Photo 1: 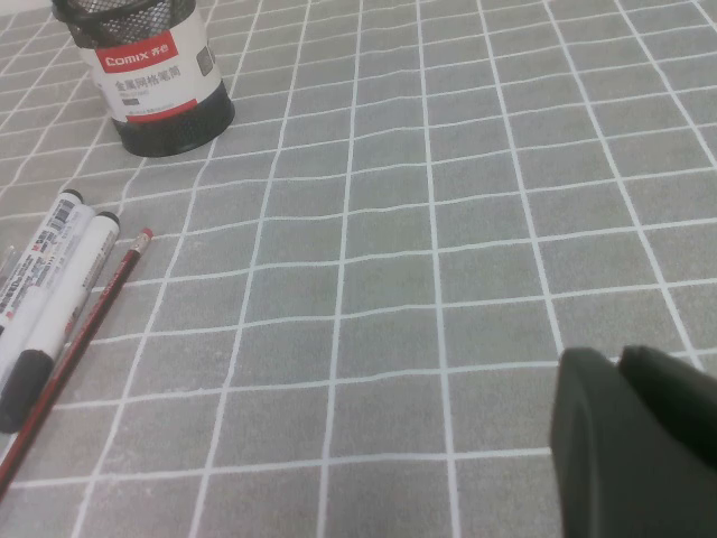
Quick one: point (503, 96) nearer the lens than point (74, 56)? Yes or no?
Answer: yes
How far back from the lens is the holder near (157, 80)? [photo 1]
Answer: 438 millimetres
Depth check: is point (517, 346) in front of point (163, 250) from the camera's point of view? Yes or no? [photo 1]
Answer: yes
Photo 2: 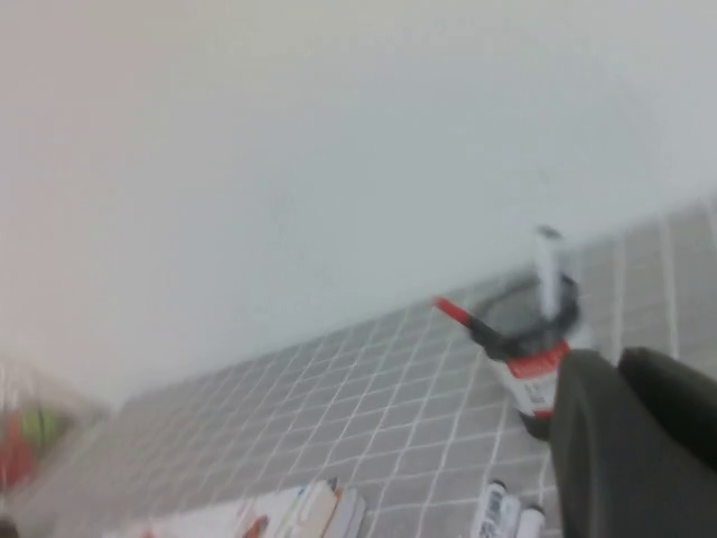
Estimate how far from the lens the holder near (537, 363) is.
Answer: 512 millimetres
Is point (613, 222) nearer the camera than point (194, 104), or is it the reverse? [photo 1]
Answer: point (613, 222)
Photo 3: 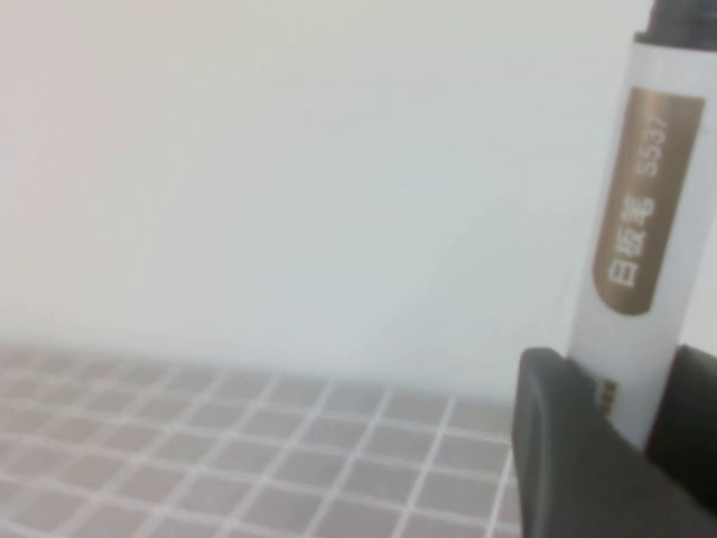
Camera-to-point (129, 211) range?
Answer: 558 millimetres
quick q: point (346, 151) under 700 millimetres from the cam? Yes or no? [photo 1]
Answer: yes
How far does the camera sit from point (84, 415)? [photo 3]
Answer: 566 millimetres
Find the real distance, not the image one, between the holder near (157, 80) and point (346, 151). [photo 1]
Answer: 130 millimetres
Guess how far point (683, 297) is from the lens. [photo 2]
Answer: 618 millimetres
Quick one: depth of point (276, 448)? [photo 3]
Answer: 491 millimetres
